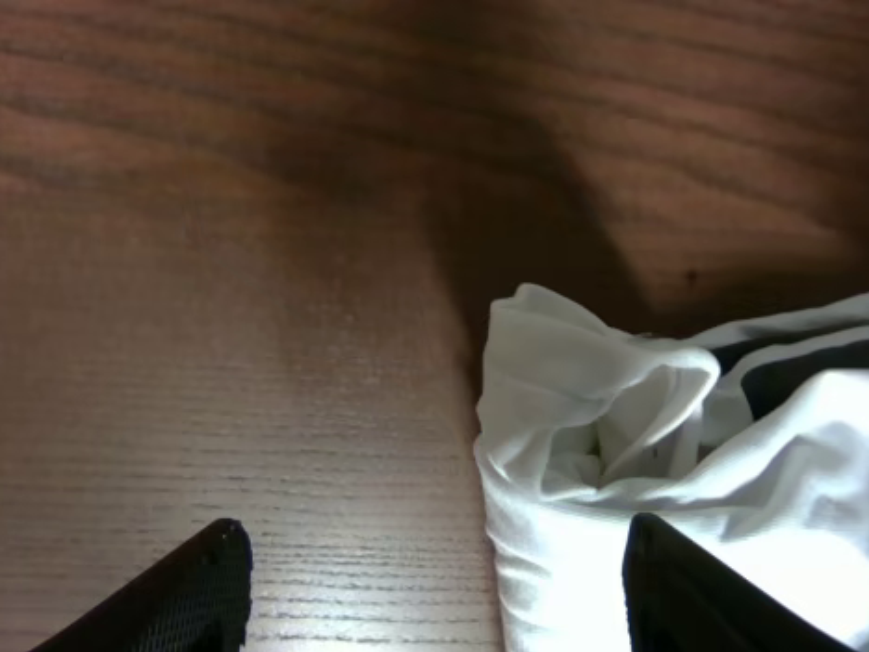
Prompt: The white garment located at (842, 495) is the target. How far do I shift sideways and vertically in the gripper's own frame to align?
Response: 10.4cm right, 2.8cm down

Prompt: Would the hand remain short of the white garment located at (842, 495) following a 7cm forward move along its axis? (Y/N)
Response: N

